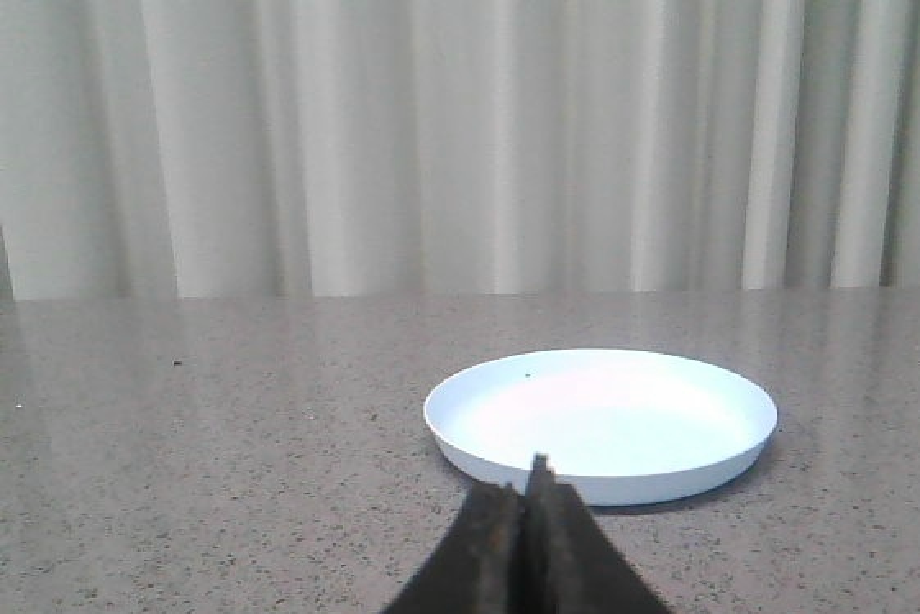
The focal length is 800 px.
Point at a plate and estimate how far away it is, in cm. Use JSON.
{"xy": [632, 426], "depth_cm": 45.0}
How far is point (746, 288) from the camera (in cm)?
78.8
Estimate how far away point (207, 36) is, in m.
0.708
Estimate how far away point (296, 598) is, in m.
0.298
